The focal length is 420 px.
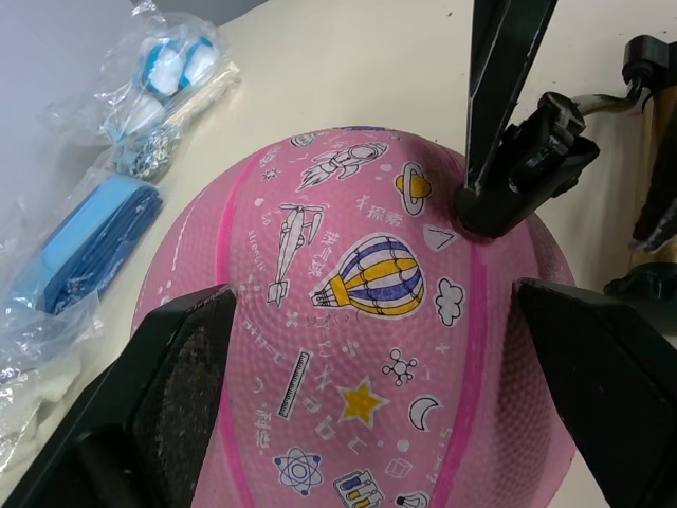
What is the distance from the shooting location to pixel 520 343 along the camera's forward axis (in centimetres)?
9.6

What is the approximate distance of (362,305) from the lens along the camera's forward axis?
0.301ft

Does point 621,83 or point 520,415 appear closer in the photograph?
point 520,415

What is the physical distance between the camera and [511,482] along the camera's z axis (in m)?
0.093

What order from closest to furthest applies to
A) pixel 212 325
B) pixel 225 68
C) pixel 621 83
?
pixel 212 325 < pixel 621 83 < pixel 225 68

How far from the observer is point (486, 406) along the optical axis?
0.300 feet

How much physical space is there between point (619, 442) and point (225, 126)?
1.709 ft

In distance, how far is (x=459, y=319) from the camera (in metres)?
0.093

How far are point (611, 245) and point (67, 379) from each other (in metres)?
0.422

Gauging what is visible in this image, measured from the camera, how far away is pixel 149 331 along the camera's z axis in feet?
0.234

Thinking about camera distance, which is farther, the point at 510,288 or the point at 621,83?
the point at 621,83

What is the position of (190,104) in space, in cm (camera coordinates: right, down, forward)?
(-19.5, -19.8, 55.0)

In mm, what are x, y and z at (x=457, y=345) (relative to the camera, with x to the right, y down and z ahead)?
(26, 20, 91)

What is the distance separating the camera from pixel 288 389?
0.093m

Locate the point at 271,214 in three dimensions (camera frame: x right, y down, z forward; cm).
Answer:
(-1.7, -1.0, 10.9)

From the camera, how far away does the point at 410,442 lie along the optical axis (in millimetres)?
89

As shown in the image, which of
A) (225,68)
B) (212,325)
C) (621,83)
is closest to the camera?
(212,325)

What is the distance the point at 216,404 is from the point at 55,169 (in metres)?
0.659

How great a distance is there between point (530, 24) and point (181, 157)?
51.4cm

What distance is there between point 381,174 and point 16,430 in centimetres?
38.3

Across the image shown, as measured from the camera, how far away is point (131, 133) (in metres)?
0.556

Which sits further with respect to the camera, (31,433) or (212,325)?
(31,433)

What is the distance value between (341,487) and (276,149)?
0.314 ft
